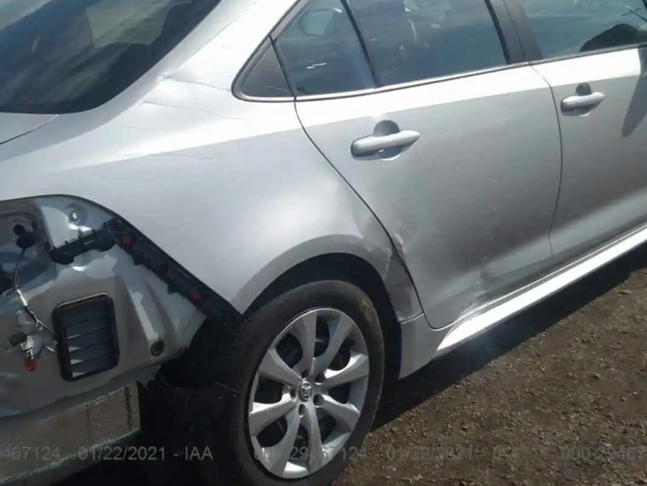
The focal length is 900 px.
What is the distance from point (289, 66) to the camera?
2837mm

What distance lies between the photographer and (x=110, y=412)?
2428mm

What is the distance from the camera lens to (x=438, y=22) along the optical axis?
3.37 meters

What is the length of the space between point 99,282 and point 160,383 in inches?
16.8

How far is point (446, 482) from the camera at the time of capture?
10.1ft

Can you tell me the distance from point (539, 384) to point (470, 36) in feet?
4.58

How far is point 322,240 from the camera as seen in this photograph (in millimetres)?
2704

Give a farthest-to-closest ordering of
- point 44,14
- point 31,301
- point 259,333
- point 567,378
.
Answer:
point 567,378, point 44,14, point 259,333, point 31,301

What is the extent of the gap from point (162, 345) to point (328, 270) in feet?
2.09

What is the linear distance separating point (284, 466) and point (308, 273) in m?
0.60

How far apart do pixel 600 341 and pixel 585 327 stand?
0.15 m

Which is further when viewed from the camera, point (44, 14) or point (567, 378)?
point (567, 378)

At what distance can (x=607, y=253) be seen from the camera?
413cm

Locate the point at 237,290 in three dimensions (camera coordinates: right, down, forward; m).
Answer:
(-0.24, 0.13, 2.49)

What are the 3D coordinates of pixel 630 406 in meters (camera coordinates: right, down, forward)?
(1.15, 0.61, 3.53)

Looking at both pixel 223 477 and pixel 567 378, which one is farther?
pixel 567 378

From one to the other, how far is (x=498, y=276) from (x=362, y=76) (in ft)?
3.28

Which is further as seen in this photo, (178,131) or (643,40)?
(643,40)

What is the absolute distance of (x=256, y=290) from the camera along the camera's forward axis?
254 centimetres

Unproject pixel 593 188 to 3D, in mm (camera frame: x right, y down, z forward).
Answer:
(1127, -229, 3914)

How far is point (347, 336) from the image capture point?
2.92 m

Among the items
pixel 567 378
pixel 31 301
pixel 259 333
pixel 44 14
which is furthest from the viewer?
pixel 567 378

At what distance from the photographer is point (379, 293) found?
3041 millimetres
